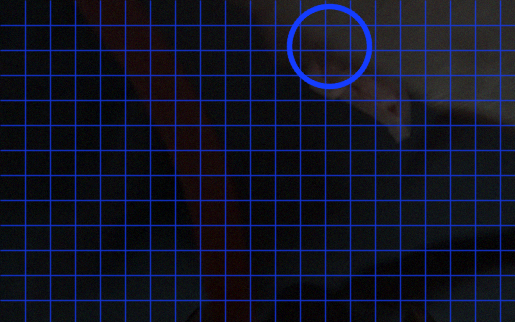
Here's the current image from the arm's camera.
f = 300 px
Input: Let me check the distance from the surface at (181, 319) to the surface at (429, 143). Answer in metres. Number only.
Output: 0.14
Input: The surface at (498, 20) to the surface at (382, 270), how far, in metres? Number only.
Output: 0.15
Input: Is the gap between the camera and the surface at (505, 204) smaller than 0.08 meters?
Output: no
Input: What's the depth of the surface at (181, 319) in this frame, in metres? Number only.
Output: 0.14
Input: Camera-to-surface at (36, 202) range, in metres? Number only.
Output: 0.14
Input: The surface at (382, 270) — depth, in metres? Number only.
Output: 0.15
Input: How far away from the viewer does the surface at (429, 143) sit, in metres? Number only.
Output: 0.15
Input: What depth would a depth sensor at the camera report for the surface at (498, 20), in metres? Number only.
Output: 0.15
